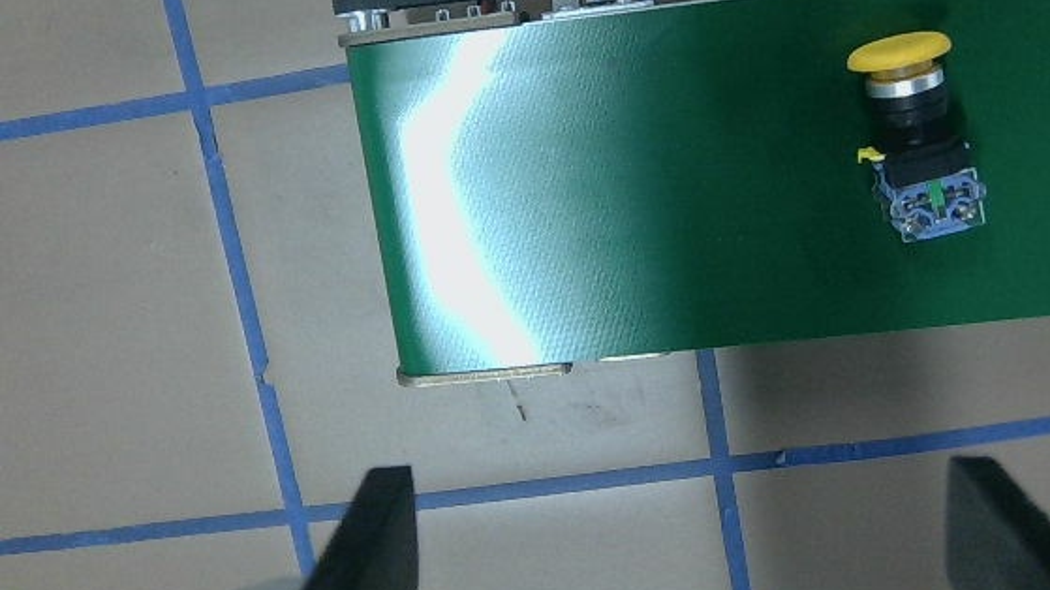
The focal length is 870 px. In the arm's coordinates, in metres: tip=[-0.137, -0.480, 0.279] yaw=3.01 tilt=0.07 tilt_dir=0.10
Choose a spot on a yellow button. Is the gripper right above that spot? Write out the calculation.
Yellow button: at (898, 51)
Spot straight below the gripper: (670, 236)
Offset right in the image: about 0.091 m
Offset up in the image: about 0.078 m
Image right, in the arm's axes = (cos(yaw), sin(yaw)) = (cos(3.01), sin(3.01)) = (-0.991, 0.131)
Image up, in the arm's axes = (-sin(yaw), cos(yaw)) = (-0.131, -0.991)
Move = offset right * image right + offset up * image up = 0.091 * (-0.991, 0.131) + 0.078 * (-0.131, -0.991) = (-0.100, -0.065) m
Goal = tip + move = (-0.137, -0.480) + (-0.100, -0.065) = (-0.237, -0.545) m
Length of the move = sqrt((-0.100)^2 + (-0.065)^2) = 0.119 m
Lined up (within 0.02 m)? 0.119 >= 0.02, so no
